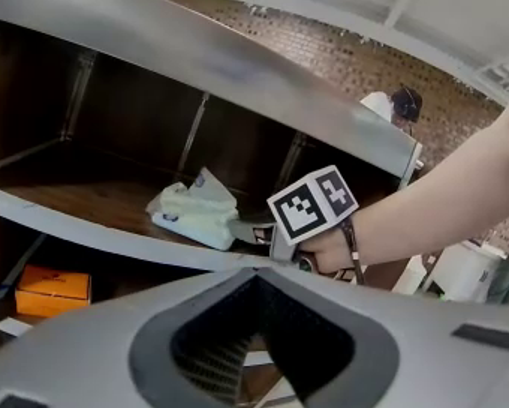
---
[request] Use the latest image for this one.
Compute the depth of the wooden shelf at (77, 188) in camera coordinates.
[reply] 333 mm.
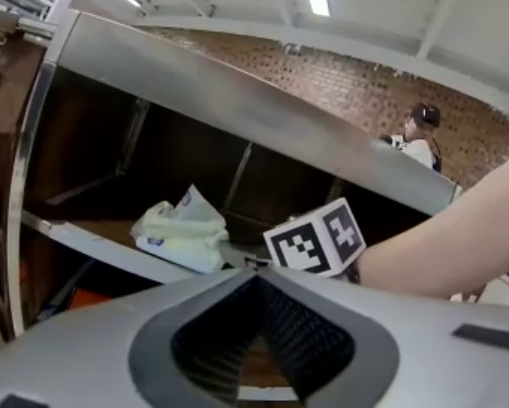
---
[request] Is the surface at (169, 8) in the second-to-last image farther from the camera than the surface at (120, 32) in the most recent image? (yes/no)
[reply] No.
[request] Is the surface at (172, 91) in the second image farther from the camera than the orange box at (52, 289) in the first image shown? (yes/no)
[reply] No.
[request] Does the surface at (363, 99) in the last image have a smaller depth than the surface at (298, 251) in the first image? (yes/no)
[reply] No.
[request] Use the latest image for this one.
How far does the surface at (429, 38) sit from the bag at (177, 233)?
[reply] 2618 mm.
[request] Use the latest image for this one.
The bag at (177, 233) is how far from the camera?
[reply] 349 mm.
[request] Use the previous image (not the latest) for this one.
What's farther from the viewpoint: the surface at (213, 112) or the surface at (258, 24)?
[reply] The surface at (258, 24).
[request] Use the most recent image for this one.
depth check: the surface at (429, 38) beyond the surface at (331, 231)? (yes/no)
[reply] Yes.
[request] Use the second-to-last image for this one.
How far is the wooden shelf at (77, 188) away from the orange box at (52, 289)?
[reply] 218 mm.
